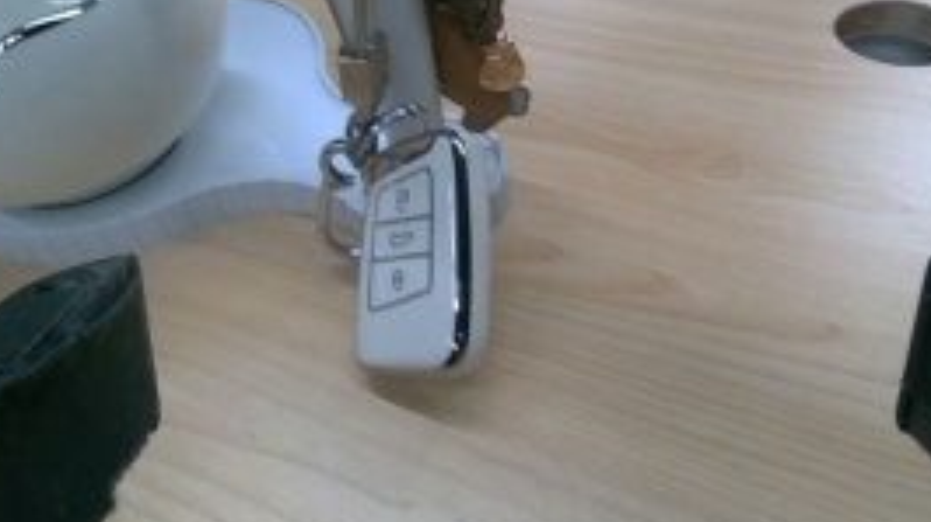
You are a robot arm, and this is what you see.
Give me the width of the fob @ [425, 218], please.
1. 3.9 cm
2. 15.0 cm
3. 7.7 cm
1

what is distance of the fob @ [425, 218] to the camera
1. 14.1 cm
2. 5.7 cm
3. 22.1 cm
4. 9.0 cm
3

